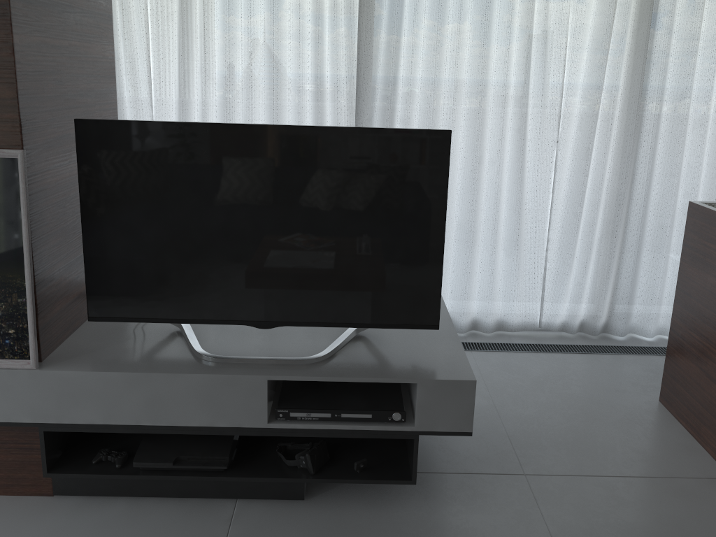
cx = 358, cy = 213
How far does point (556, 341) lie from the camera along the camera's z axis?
3.54 meters

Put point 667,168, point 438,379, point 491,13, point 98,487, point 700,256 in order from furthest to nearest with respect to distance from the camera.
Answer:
point 667,168 > point 491,13 > point 700,256 > point 98,487 > point 438,379

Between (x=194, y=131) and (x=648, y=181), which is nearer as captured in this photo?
(x=194, y=131)

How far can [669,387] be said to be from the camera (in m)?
2.82

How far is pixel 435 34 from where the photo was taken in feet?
10.5

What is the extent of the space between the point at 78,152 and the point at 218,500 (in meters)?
1.28

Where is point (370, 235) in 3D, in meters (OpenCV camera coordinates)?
(0.04, 0.08, 2.10)

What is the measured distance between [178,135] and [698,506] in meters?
2.22

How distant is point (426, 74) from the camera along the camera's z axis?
329cm

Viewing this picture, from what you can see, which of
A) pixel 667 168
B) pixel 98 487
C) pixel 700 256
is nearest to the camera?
pixel 98 487

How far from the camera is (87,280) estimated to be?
213 cm

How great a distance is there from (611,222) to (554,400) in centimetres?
113

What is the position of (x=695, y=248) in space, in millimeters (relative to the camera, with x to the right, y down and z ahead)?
(1446, 151, 2647)

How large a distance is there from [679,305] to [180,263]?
2.16m

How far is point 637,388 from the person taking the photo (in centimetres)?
303

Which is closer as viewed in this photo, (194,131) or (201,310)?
(194,131)

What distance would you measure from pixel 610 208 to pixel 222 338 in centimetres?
231

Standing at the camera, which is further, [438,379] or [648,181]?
[648,181]

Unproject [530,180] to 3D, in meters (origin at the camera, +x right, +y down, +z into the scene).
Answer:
(0.96, -0.18, 3.44)

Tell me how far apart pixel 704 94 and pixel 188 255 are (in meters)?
2.84

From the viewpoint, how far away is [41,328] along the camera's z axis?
2.02 meters

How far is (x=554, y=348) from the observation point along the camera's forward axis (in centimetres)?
345

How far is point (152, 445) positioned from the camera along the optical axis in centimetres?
212
